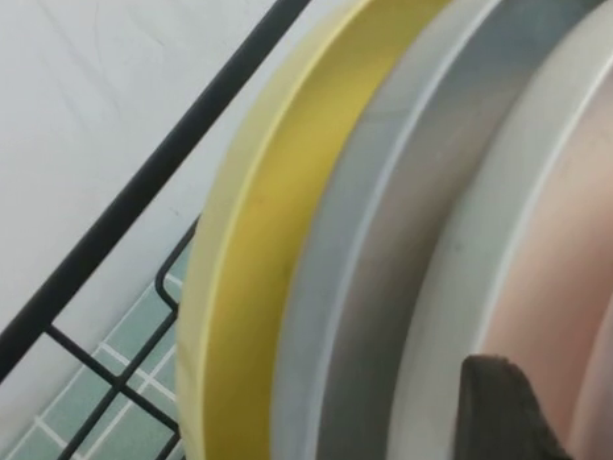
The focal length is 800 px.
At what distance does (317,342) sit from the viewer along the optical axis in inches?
5.68

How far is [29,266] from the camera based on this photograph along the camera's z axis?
40.0 centimetres

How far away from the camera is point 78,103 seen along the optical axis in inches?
15.36

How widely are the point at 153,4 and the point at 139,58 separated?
27 millimetres

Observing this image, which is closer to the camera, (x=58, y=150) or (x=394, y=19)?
(x=394, y=19)

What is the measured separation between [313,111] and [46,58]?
0.232 m

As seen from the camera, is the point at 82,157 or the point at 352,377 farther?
the point at 82,157

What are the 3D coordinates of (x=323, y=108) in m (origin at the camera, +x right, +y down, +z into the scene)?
(0.004, -0.027, 0.180)

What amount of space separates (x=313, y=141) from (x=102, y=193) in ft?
0.836

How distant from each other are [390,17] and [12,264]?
27.5 centimetres

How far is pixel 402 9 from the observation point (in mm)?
182

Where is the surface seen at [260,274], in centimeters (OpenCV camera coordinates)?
(-1.0, 1.0, 17.6)

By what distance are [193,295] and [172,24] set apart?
10.30 inches

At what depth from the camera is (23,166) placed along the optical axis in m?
0.382

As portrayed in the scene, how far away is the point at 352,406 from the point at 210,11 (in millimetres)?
313

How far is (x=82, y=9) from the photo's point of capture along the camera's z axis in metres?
0.376

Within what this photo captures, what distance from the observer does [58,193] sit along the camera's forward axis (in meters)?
0.398

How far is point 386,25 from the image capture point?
0.599 feet

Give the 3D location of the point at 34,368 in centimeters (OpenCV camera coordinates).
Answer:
(-14.3, 7.3, 42.4)

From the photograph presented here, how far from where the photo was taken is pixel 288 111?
0.562ft
